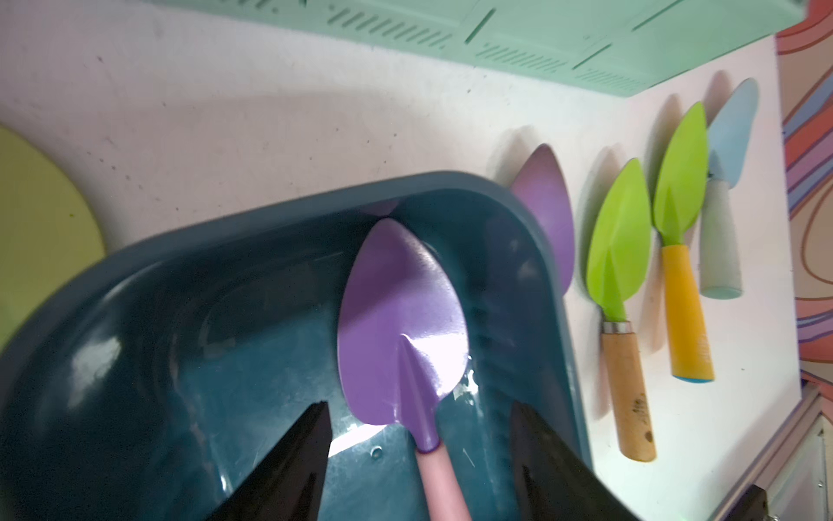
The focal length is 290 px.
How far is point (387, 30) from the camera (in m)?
0.137
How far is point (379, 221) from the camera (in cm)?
13.9
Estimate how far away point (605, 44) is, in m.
0.160
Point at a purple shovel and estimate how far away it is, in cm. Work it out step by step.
Location: (403, 337)
Edge pixels: (338, 370), (464, 369)
Size in the image = √((464 − 338)² + (370 − 369)²) = 126 px
Physical size ≈ 6.9 cm
Distance = focal length × physical size ÷ size in the image = 290 × 6.9 ÷ 126 = 15.9 cm
